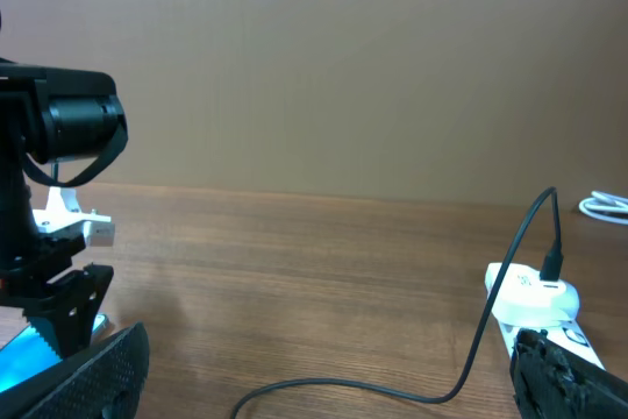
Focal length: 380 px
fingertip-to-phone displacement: Left by 26 cm, then down by 18 cm, then forward by 16 cm
